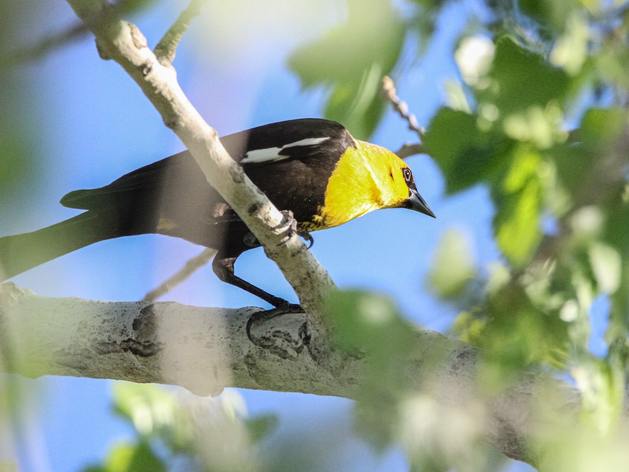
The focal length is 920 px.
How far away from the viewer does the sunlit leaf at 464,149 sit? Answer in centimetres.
Roughly 37.4 cm.
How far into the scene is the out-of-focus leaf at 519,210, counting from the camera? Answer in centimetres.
Roughly 37.9 cm.
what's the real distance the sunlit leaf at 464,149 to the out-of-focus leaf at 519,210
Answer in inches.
Roughly 1.3 in.
